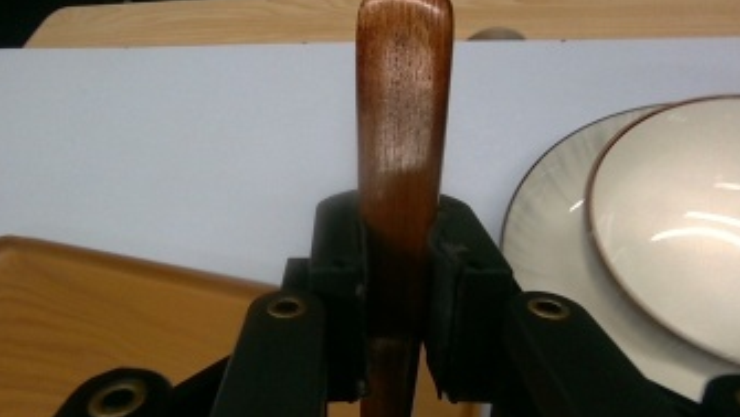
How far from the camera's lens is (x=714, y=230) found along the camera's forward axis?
22.4 cm

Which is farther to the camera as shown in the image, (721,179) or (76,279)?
(76,279)

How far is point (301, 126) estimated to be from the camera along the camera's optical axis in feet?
1.17

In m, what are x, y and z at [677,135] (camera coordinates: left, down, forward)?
(-0.132, -0.032, 0.215)

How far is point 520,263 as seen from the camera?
242 millimetres

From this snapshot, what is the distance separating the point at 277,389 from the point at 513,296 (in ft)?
0.13

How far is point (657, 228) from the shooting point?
22.4cm

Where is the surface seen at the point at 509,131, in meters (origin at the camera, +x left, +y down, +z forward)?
(-0.088, -0.050, 0.313)

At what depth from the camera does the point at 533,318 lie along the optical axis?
0.07 metres

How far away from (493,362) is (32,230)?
0.40 meters

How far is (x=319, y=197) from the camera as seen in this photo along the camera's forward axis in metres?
0.32

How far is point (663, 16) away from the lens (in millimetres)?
364

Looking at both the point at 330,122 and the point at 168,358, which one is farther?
the point at 330,122

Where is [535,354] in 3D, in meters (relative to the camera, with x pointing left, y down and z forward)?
(-0.021, 0.018, 0.062)

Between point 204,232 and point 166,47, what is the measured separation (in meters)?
0.23

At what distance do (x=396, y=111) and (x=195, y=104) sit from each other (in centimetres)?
36.4

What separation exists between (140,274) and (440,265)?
28.6 cm

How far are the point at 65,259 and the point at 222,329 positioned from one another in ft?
0.48

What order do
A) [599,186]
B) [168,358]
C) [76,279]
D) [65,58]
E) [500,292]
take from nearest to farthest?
[500,292], [599,186], [168,358], [76,279], [65,58]

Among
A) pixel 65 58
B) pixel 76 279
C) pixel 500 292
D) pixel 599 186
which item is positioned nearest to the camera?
pixel 500 292

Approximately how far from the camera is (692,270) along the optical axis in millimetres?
220

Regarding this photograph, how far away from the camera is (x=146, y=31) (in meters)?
0.51

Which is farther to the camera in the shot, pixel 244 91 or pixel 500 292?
pixel 244 91
